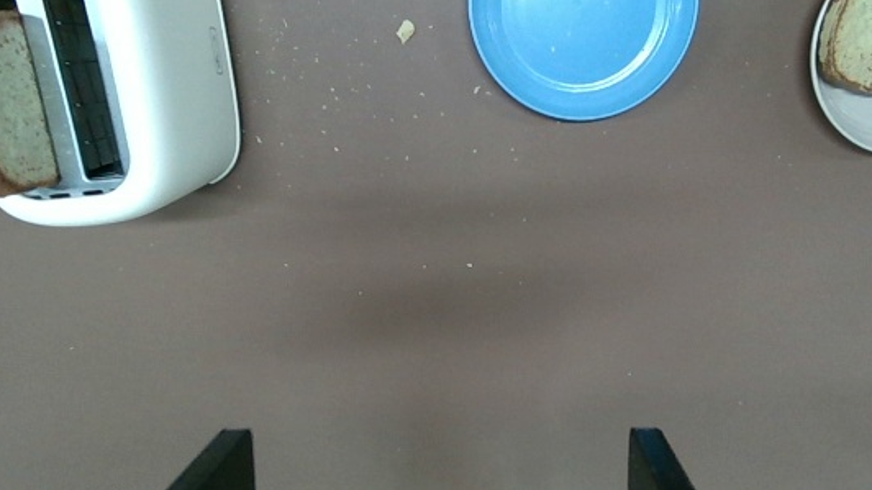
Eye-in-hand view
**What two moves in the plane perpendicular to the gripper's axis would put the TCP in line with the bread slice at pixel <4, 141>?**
left 27.2 centimeters, up 7.9 centimeters

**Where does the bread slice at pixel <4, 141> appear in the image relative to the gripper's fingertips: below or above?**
above

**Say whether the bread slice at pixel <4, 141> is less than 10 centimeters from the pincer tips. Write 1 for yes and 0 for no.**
0

